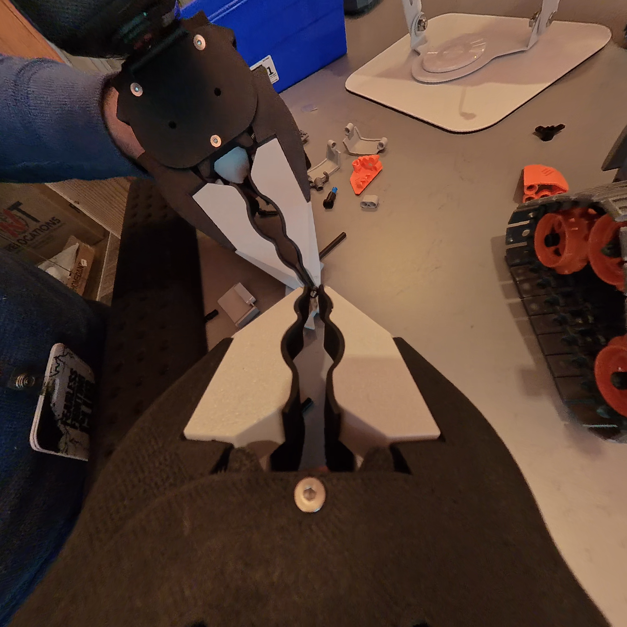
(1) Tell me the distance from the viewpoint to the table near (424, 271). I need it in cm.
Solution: approx. 19.3 cm
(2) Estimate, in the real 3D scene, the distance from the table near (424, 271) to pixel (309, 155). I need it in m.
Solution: approx. 0.211 m
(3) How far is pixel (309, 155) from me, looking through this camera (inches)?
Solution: approx. 12.1 in
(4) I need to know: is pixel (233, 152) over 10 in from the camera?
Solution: no
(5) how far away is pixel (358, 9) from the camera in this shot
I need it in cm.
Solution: approx. 43.7 cm
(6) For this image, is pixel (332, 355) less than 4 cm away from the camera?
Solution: no
